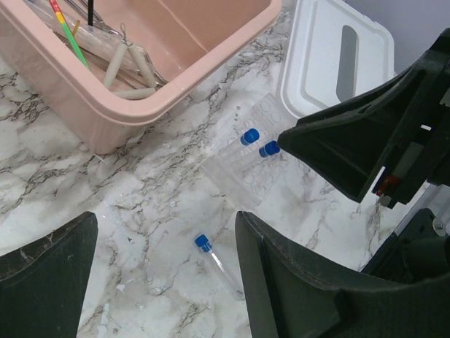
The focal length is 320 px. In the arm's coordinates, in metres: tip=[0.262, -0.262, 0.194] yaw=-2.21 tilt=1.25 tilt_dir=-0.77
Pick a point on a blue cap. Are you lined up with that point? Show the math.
Blue cap: pixel (202, 242)
Going straight down, the gripper lands at: (106, 257)
Error right in the picture ≈ 0.098 m
Error up in the picture ≈ 0.018 m
Picture right, in the arm's axes = (cos(yaw), sin(yaw)) = (cos(-2.21), sin(-2.21)) = (-0.597, -0.803)
Picture up, in the arm's axes = (-sin(yaw), cos(yaw)) = (0.803, -0.597)
Move = error right * picture right + error up * picture up = 0.098 * (-0.597, -0.803) + 0.018 * (0.803, -0.597) = (-0.044, -0.089) m
Goal = tip + move = (0.262, -0.262) + (-0.044, -0.089) = (0.218, -0.351) m
Distance to move = sqrt((-0.044)^2 + (-0.089)^2) = 0.099 m
Lined up (within 0.02 m)? 0.099 >= 0.02, so no
